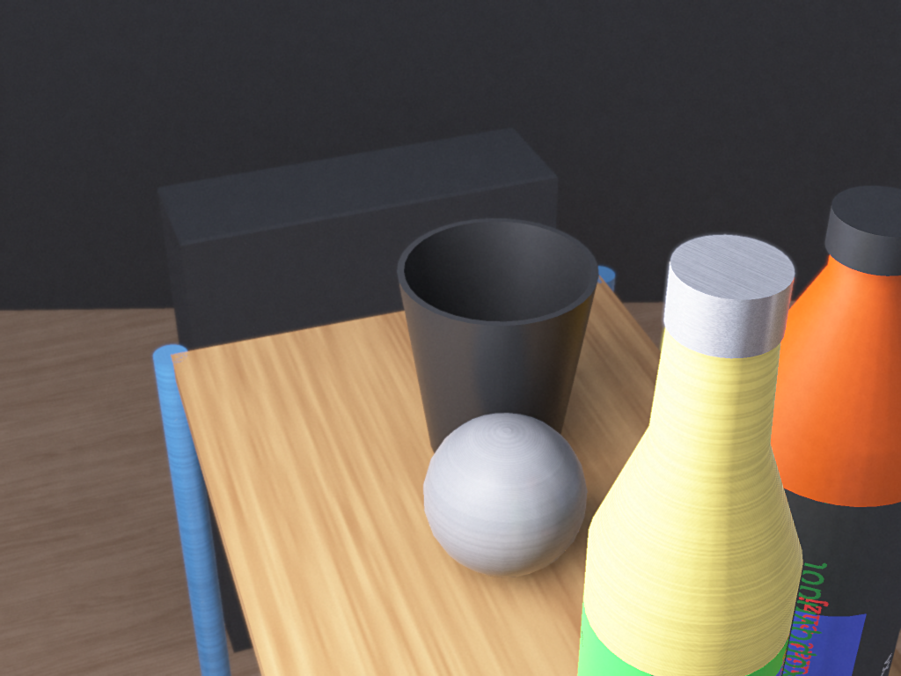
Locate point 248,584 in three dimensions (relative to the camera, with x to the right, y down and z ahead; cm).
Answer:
(-8.3, 10.1, 57.3)

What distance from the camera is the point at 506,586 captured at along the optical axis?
572mm

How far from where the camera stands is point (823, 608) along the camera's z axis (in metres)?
0.450

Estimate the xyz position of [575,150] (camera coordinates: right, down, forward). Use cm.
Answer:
(28.7, -42.8, 318.2)

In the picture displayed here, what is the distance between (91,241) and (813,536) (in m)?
3.031

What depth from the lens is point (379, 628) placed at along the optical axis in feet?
1.814

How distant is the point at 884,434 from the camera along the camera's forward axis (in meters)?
0.411

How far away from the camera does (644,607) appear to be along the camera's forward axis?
0.373m

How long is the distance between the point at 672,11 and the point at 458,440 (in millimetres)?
2596

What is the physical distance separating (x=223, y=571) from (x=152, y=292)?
1176mm

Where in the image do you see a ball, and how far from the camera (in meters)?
(505, 495), 0.535 meters

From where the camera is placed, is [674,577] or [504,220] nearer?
[674,577]

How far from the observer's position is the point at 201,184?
214.5 cm

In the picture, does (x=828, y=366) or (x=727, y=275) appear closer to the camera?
(x=727, y=275)

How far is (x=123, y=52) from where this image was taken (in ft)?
9.918

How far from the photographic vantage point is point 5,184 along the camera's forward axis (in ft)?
10.505

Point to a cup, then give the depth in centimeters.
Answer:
[495, 290], 64.7 centimeters

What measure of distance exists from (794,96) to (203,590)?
8.491 ft

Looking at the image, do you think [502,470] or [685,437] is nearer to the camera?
[685,437]
